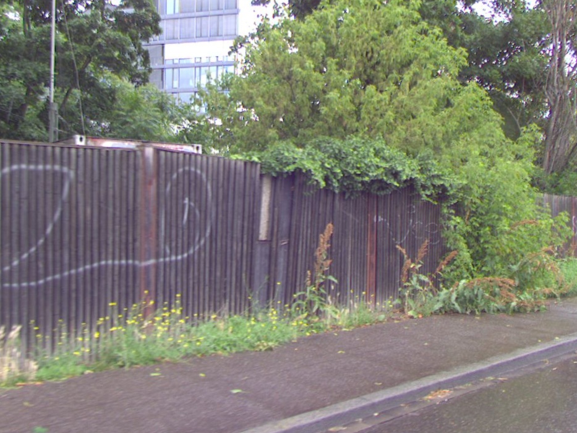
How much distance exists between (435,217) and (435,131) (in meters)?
3.19

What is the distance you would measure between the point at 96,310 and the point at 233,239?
6.29 feet

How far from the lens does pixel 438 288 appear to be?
1066 cm

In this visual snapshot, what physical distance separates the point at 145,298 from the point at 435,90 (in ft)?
25.7

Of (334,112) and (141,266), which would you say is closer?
(141,266)

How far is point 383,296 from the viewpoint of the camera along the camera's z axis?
947cm

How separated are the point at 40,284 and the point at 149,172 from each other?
1.59 meters

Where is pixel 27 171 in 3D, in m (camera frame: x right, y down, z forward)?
(-2.33, -0.39, 5.29)

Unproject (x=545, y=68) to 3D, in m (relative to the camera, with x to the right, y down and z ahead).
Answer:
(6.78, -3.79, 17.10)

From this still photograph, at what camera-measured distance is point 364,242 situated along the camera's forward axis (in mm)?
9106

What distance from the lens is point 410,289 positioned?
32.2 ft

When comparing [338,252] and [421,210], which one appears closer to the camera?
[338,252]

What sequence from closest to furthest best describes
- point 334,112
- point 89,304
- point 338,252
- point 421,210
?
point 89,304 < point 338,252 < point 421,210 < point 334,112

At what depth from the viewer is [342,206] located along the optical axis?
8.63 meters

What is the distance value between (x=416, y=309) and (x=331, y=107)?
13.8ft

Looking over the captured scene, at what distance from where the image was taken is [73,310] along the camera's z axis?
561 cm

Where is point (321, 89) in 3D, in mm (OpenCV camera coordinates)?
(657, -2459, 12457)

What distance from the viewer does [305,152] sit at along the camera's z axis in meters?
7.75

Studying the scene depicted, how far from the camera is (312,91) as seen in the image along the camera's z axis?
526 inches

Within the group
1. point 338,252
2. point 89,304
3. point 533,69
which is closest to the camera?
point 89,304

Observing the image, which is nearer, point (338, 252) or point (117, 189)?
point (117, 189)

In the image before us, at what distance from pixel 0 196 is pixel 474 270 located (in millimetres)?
8582

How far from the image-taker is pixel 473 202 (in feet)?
35.6
